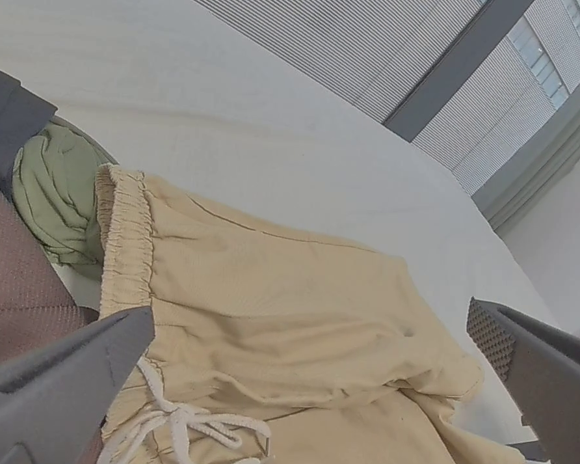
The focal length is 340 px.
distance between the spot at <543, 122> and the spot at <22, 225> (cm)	217.0
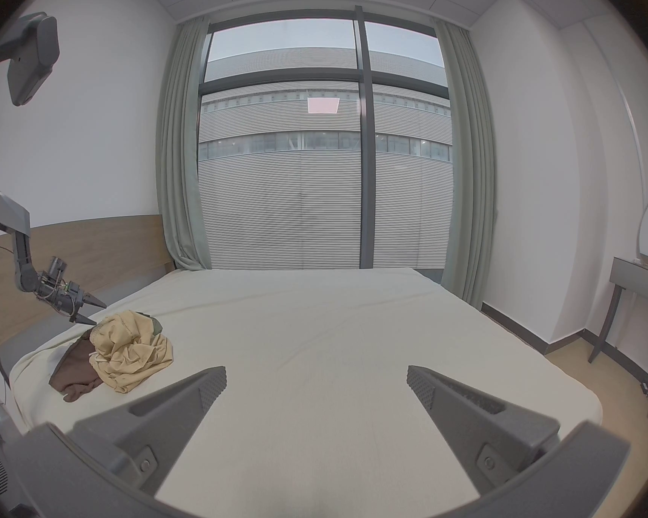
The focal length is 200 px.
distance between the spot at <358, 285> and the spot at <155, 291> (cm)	121.6
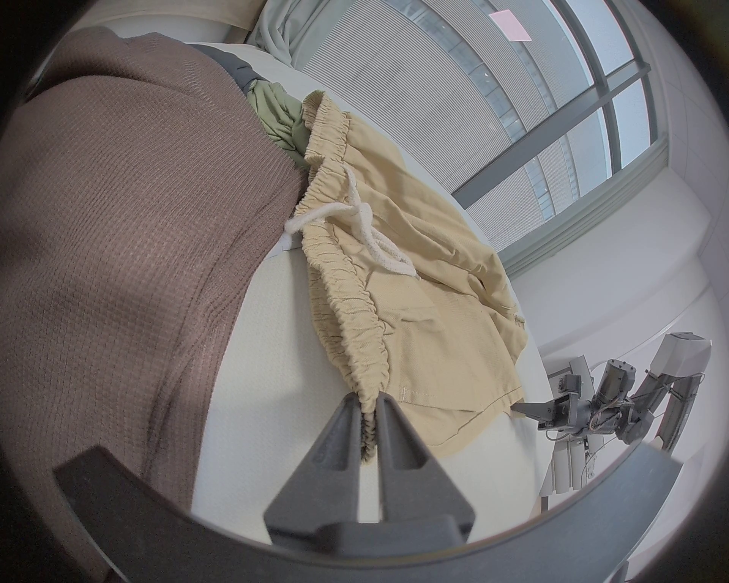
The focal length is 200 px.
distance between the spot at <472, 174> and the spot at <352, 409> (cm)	162.1
